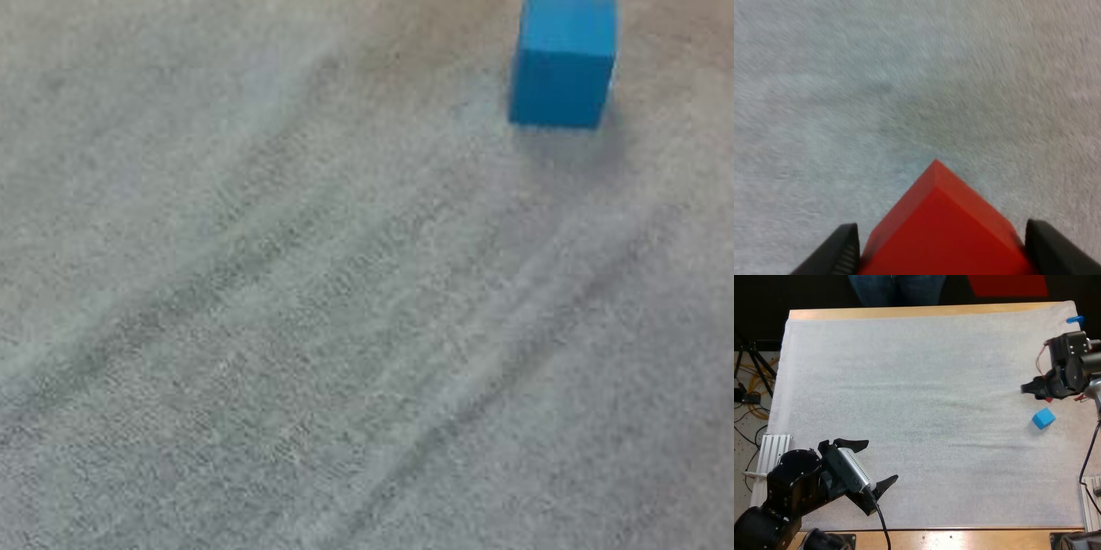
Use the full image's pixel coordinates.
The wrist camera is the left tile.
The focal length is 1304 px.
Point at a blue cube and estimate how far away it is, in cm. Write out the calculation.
Pixel: (562, 59)
Edge pixels: (516, 57), (615, 66)
Apparent size = √((615 − 516)² + (66 − 57)²) = 99 px
True size ≈ 3.9 cm
Distance = focal length × true size / apparent size = 1304 × 3.9 / 99 = 51.4 cm
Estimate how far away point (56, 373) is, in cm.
48.0
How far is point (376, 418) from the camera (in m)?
0.469
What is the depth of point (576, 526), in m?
0.441
